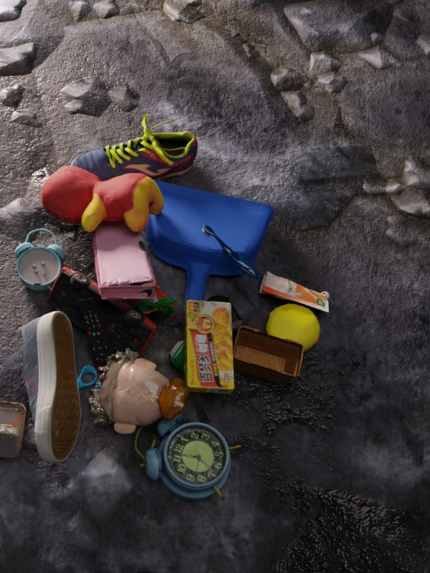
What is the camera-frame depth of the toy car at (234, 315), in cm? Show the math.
Edge pixels: (209, 296), (236, 333)
Real size across the view ≈ 7.9 cm
Apparent size = √((236 − 209)² + (333 − 296)²) = 46 px
Focal length ≈ 730 px
Distance = focal length × real size / apparent size = 730 × 7.9 / 46 = 125.4 cm
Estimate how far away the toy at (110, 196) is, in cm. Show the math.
Edge pixels: (41, 194), (163, 208)
Real size across the view ≈ 21.5 cm
Apparent size = √((163 − 41)² + (208 − 194)²) = 123 px
Distance = focal length × real size / apparent size = 730 × 21.5 / 123 = 127.6 cm
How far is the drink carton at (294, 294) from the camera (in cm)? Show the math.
Edge pixels: (261, 281), (328, 301)
Real size across the view ≈ 12.4 cm
Apparent size = √((328 − 261)² + (301 − 281)²) = 70 px
Distance = focal length × real size / apparent size = 730 × 12.4 / 70 = 129.3 cm
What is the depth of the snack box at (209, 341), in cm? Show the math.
Edge pixels: (210, 300), (209, 392)
Real size across the view ≈ 14.7 cm
Apparent size = √((210 − 209)² + (392 − 300)²) = 92 px
Distance = focal length × real size / apparent size = 730 × 14.7 / 92 = 116.6 cm
